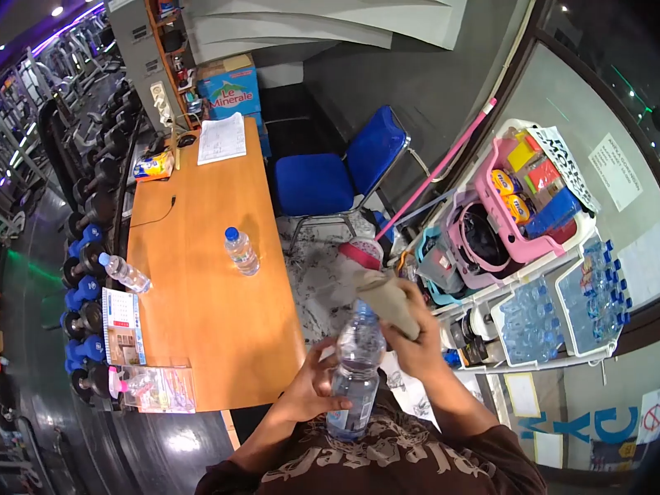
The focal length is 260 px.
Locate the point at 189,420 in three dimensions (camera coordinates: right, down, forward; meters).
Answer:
(-0.890, 1.123, 1.176)

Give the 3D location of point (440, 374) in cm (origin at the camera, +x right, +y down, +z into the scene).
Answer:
(15.0, 16.9, 28.8)

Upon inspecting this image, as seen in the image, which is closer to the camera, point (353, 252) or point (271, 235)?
point (271, 235)

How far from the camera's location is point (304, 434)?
362 millimetres

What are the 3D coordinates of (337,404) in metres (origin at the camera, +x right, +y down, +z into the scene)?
(0.013, 0.210, 0.294)

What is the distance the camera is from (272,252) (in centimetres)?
80.6

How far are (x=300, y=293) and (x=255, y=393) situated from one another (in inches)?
39.83

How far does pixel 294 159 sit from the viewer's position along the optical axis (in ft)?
4.659

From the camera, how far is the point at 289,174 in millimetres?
1389

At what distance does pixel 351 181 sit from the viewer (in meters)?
1.375

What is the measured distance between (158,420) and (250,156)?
178.7cm

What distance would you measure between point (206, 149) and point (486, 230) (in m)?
1.286

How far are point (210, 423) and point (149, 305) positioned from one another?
1072 millimetres

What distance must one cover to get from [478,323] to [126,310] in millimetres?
1381

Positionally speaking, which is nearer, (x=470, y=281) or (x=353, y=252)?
(x=470, y=281)

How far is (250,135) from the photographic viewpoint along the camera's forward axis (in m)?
1.052

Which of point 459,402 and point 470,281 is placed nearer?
point 459,402

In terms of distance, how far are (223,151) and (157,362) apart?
0.897 m

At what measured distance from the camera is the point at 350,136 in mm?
2169

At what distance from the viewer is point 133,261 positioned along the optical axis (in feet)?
2.483

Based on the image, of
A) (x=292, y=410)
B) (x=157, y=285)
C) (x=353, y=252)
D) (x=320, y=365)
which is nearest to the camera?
(x=292, y=410)

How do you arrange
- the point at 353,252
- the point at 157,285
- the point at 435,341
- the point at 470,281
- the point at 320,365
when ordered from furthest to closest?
1. the point at 353,252
2. the point at 470,281
3. the point at 157,285
4. the point at 320,365
5. the point at 435,341

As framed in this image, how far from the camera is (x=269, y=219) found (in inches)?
34.26
